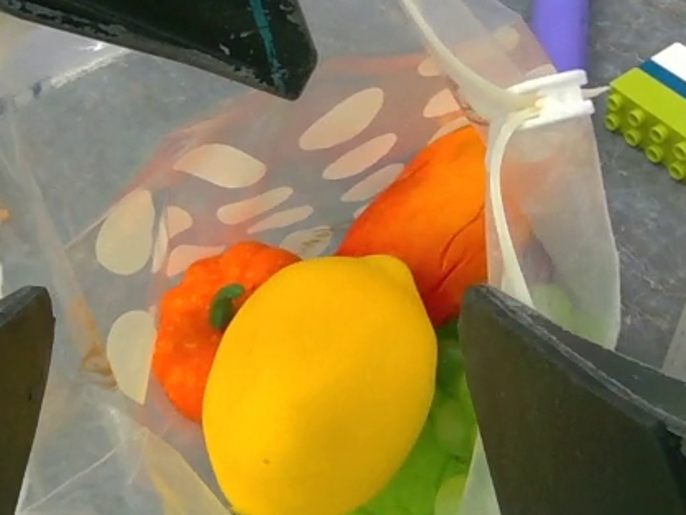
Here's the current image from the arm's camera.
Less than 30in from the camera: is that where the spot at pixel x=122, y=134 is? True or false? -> True.
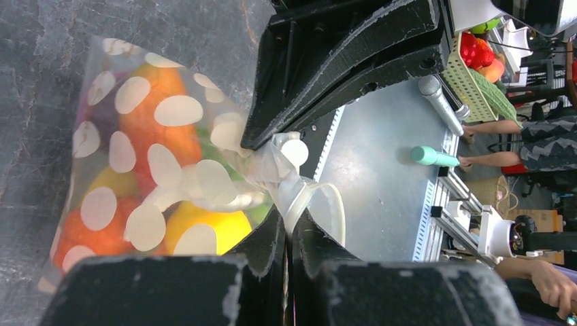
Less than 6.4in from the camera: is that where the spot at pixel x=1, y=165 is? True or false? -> False.
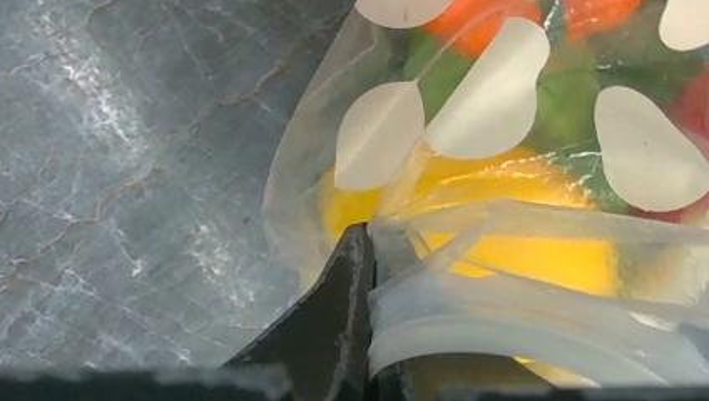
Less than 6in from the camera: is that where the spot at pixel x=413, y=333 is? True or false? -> True.
